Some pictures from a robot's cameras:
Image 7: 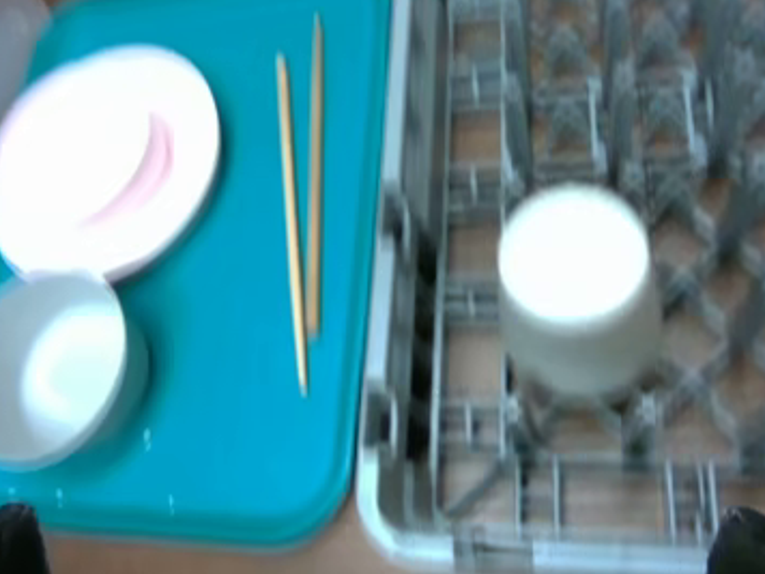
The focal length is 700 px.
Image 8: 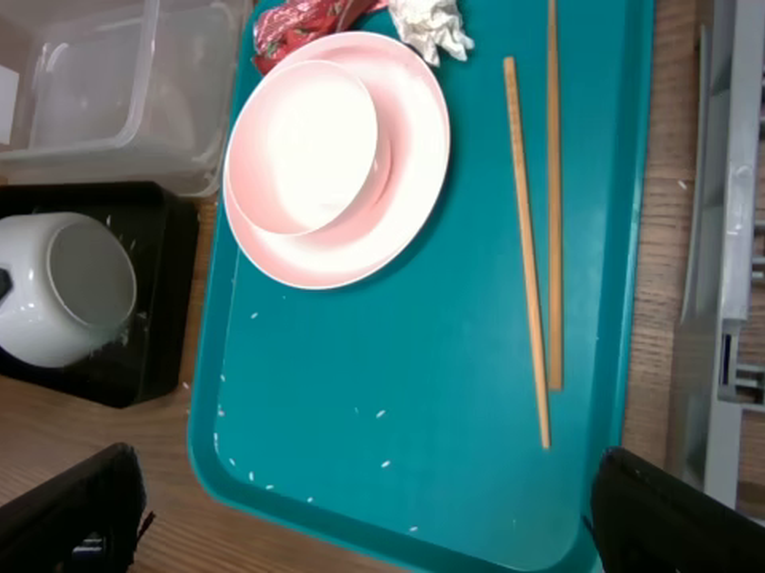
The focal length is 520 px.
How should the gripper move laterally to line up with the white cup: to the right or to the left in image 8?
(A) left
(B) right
A
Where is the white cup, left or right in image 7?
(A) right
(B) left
A
